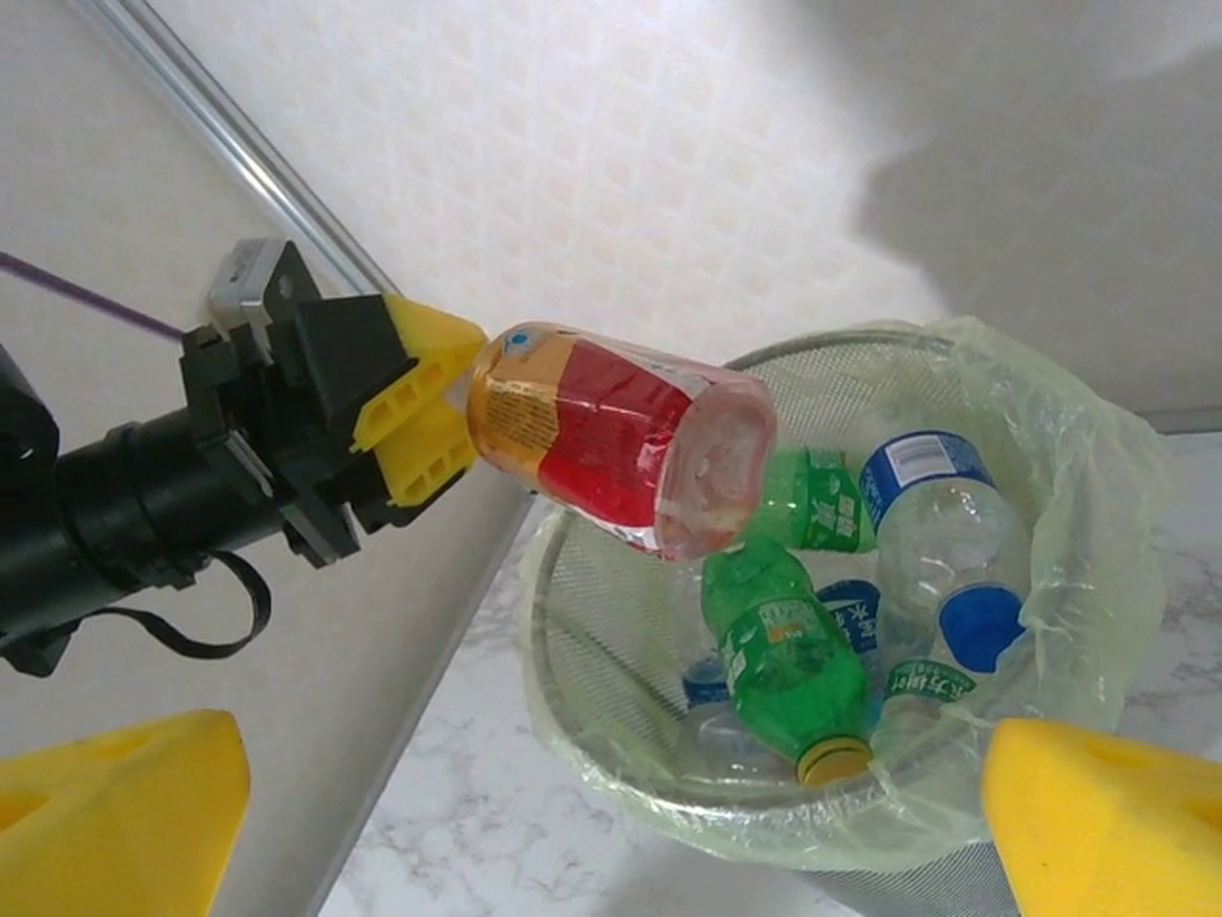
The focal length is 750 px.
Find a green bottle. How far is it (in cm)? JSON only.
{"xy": [795, 677], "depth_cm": 32.5}
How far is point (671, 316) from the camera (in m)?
0.731
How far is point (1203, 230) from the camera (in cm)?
48.5
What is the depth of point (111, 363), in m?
0.668
